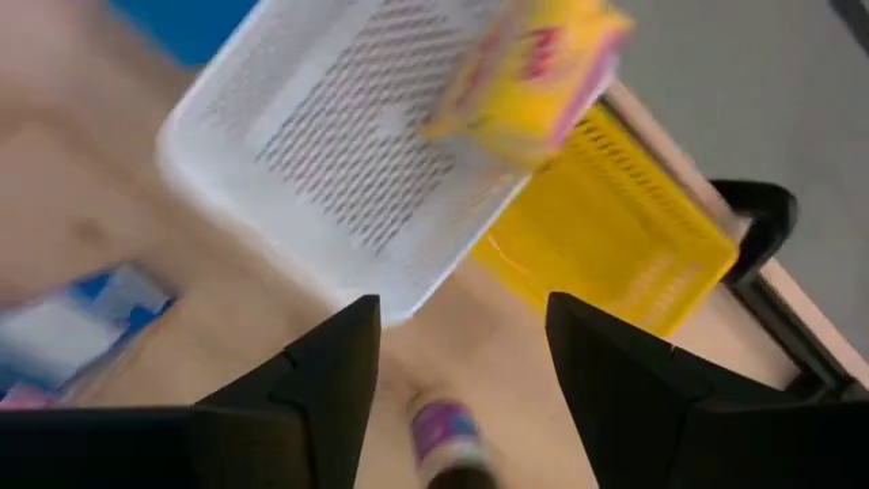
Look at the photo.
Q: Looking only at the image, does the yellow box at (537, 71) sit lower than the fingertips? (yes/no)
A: no
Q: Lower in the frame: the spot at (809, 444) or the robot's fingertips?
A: the spot at (809, 444)
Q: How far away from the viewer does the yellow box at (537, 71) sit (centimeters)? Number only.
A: 17.4
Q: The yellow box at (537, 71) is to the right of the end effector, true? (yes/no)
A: yes
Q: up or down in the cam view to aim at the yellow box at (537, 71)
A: up
